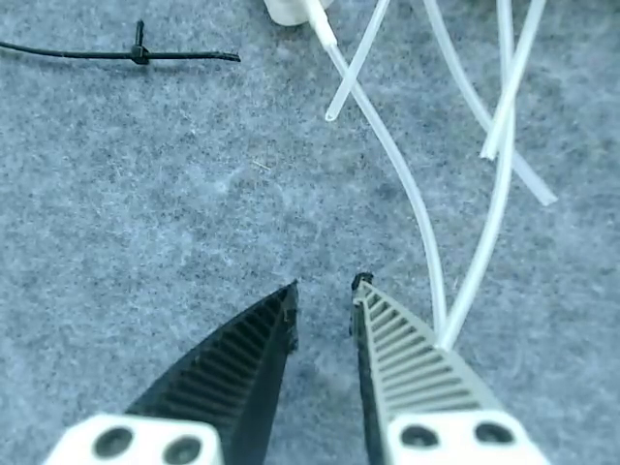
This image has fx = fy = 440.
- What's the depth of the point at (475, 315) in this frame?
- ~12.3 centimetres
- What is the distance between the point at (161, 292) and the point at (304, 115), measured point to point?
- ~7.2 centimetres
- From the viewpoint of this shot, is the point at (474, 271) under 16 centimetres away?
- yep
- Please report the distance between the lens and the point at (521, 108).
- ~12.1 centimetres
